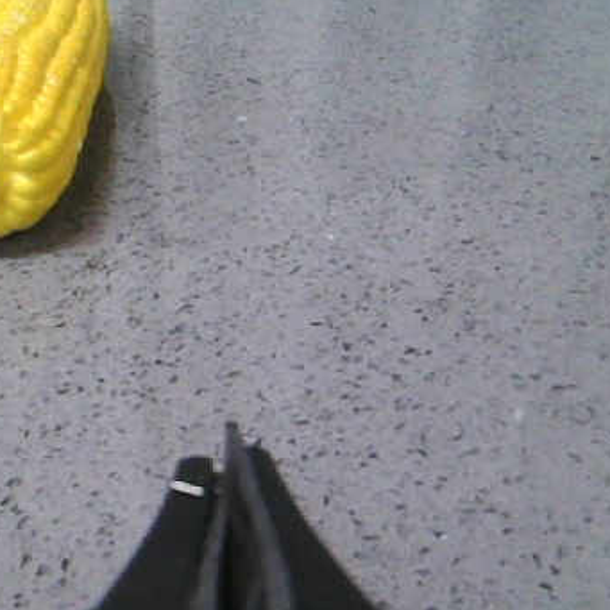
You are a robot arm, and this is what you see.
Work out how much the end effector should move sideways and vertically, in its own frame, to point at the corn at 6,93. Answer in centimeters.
5.7 cm to the left and 3.6 cm up
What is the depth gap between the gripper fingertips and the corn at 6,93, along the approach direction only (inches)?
5.1 in
